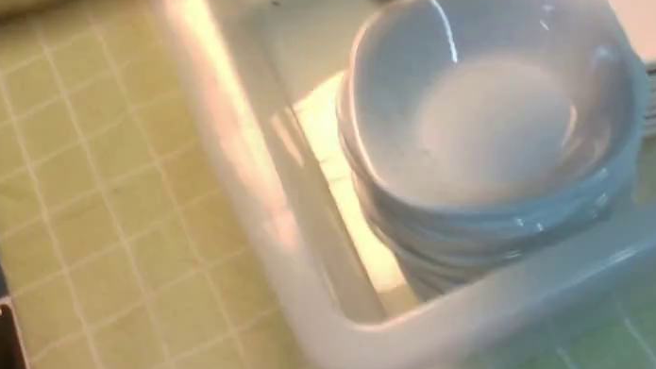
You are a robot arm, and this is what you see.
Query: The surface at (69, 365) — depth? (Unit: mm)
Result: around 528mm
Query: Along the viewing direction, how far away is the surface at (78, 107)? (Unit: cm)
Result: around 64.5cm
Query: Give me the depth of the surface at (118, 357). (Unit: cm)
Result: around 52.2cm
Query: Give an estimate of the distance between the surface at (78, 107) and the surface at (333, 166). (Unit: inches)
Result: around 8.0in
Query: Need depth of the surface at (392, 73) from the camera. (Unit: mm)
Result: around 409mm
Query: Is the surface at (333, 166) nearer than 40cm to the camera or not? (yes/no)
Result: no
